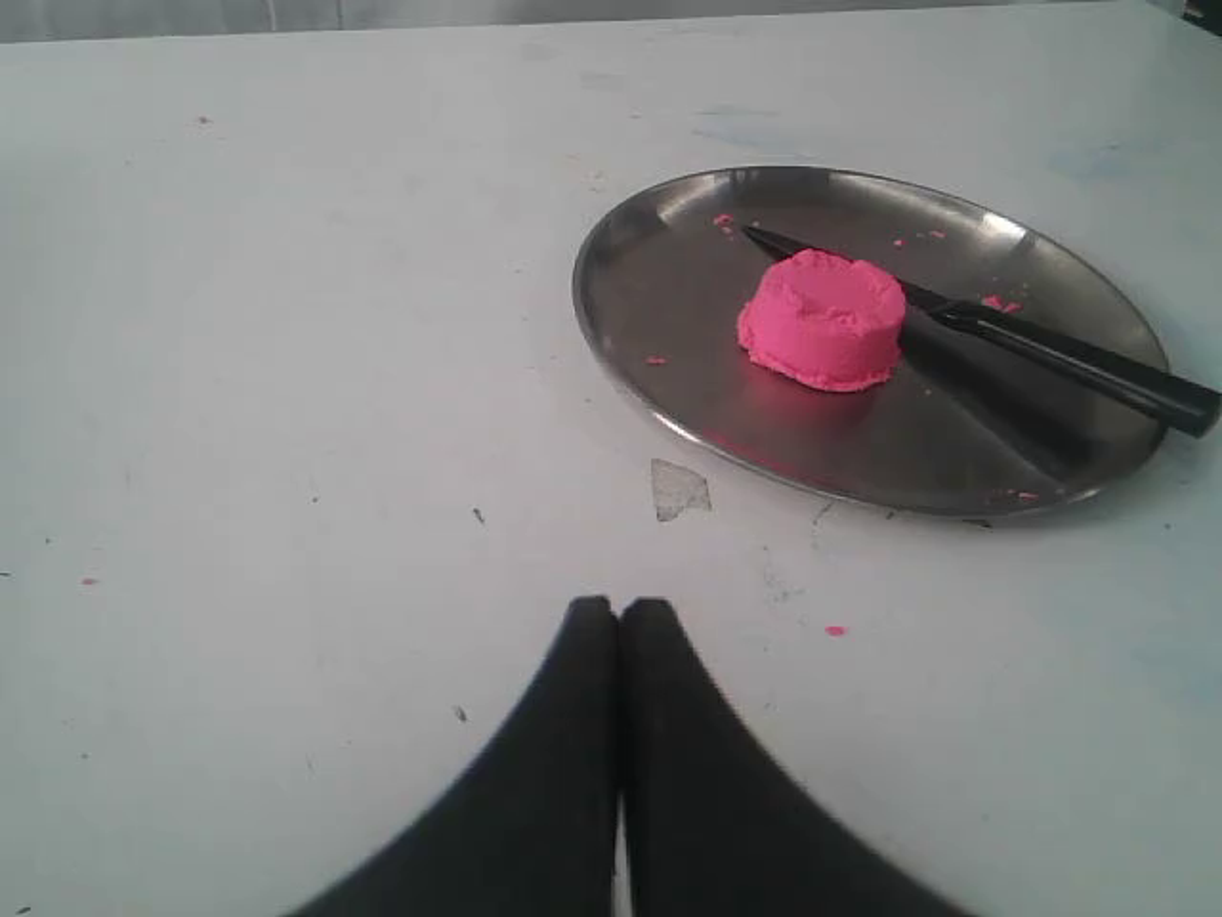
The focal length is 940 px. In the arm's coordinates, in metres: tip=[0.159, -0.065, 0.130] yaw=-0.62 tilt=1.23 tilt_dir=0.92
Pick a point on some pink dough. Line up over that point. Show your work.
Pink dough: pixel (825, 321)
Spot straight below the gripper: below the image
Error right in the image ≈ 0.092 m
Error up in the image ≈ 0.232 m
Image right, in the arm's axes = (cos(yaw), sin(yaw)) = (cos(-0.62), sin(-0.62)) = (0.814, -0.581)
Image up, in the arm's axes = (-sin(yaw), cos(yaw)) = (0.581, 0.814)
Move = error right × image right + error up × image up = 0.092 × (0.814, -0.581) + 0.232 × (0.581, 0.814) = (0.210, 0.135) m
New position = tip + move = (0.159, -0.065) + (0.210, 0.135) = (0.369, 0.070) m
Length of the move = √(0.210² + 0.135²) = 0.250 m
Lined up before moving (within 0.02 m)? 0.250 ≥ 0.02, so no
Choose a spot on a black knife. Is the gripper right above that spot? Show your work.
Black knife: pixel (1032, 348)
Spot straight below the gripper: below the image
Error right in the image ≈ 0.183 m
Error up in the image ≈ 0.244 m
Image right, in the arm's axes = (cos(yaw), sin(yaw)) = (cos(-0.62), sin(-0.62)) = (0.814, -0.581)
Image up, in the arm's axes = (-sin(yaw), cos(yaw)) = (0.581, 0.814)
Move = error right × image right + error up × image up = 0.183 × (0.814, -0.581) + 0.244 × (0.581, 0.814) = (0.291, 0.092) m
New position = tip + move = (0.159, -0.065) + (0.291, 0.092) = (0.450, 0.027) m
Length of the move = √(0.291² + 0.092²) = 0.305 m
Lined up (within 0.02 m)? 0.305 ≥ 0.02, so no
